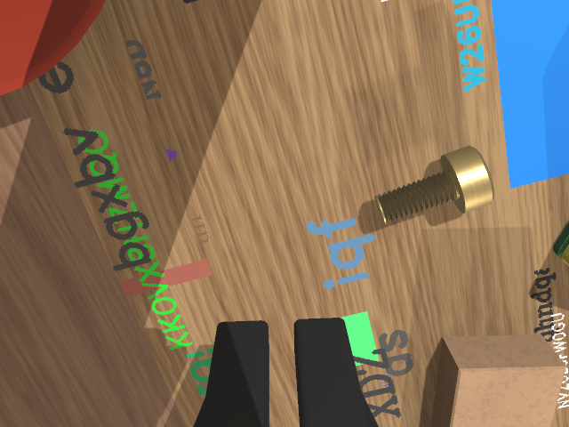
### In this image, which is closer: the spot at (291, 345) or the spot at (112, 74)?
spot at (112, 74)

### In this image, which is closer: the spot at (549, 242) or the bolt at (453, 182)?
bolt at (453, 182)

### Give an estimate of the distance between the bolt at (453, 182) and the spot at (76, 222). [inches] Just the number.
5.7

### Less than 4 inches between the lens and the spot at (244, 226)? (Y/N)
N.

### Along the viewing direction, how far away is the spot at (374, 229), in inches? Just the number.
8.2

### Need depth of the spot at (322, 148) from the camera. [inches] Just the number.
7.6

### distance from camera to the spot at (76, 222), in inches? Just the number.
8.1

